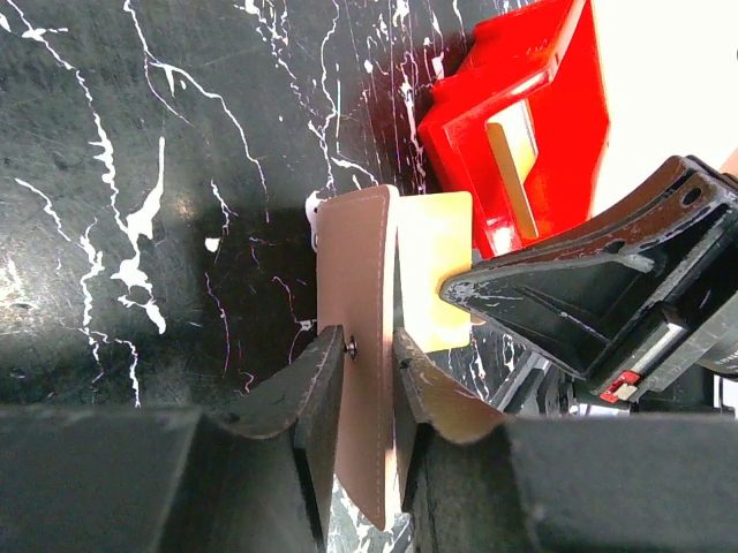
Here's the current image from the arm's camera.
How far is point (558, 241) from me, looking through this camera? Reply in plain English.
I'd say 21.2 centimetres.
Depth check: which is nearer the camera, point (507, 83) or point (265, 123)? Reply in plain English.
The nearer one is point (265, 123).
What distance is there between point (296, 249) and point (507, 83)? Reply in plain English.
Somewhere around 14.3 centimetres.
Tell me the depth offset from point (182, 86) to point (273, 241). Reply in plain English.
Depth difference is 3.2 centimetres.
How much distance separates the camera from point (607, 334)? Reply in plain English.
The camera is 20.5 centimetres from point (607, 334).
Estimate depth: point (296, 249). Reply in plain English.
That's 19.6 centimetres.
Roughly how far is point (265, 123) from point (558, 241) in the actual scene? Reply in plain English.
Estimated: 14.2 centimetres.
